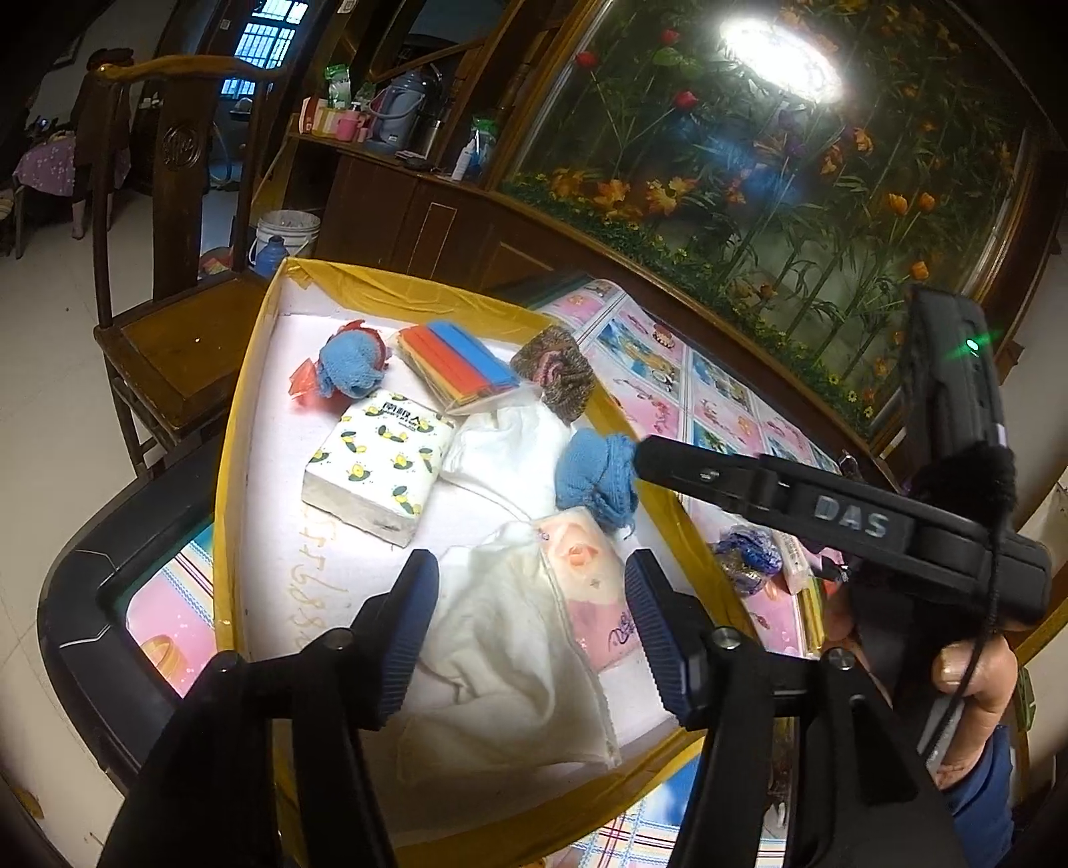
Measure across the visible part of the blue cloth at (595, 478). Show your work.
Real span ≈ 4.6 cm
Edge pixels: (555, 471), (634, 485)
Apparent span = √((634 − 555)² + (485 − 471)²) = 80 px
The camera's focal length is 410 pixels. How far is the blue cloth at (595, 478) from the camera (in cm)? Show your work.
Distance from the camera = focal length × real span / apparent span = 410 × 4.6 / 80 = 23.6 cm
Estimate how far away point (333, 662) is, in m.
0.067
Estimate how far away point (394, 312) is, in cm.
28.4
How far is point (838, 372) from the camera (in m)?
1.258
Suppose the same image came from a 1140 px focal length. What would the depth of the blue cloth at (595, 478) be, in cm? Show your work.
Distance from the camera = focal length × real span / apparent span = 1140 × 4.6 / 80 = 65.5 cm
